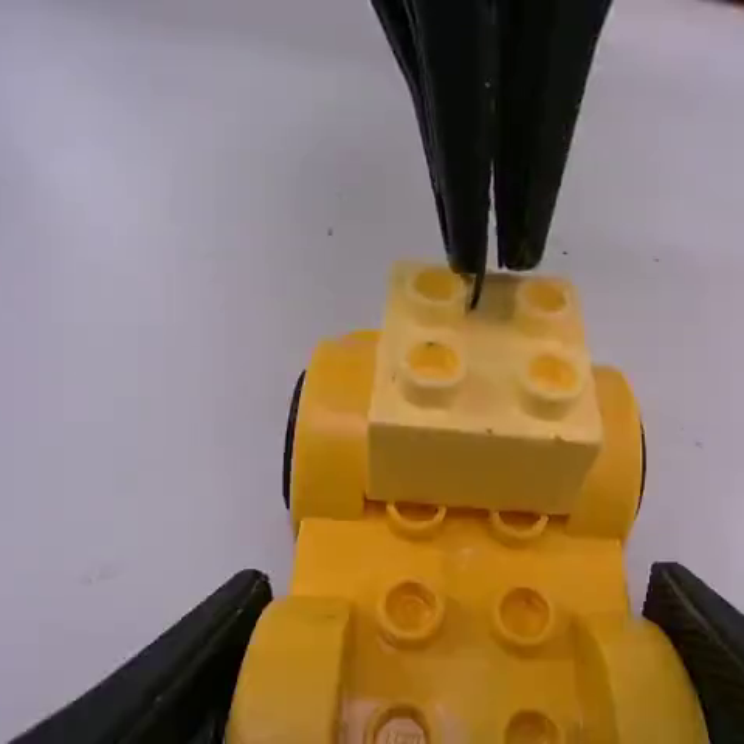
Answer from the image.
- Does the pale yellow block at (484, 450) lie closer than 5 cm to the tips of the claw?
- yes
